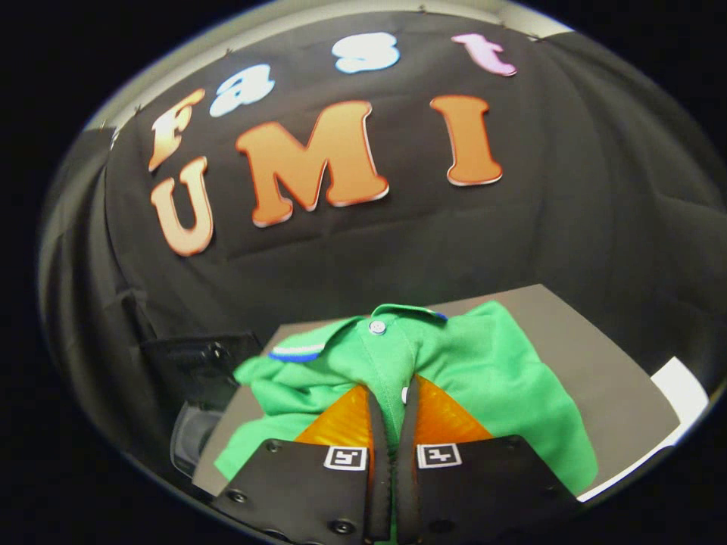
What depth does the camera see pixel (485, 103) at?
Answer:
446 millimetres.
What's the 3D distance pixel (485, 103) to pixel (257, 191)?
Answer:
696 millimetres.
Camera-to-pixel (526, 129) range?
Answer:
456 millimetres.
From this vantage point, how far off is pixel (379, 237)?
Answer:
617 millimetres.
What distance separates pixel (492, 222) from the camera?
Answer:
578 millimetres.
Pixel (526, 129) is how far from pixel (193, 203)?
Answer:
1037 millimetres.
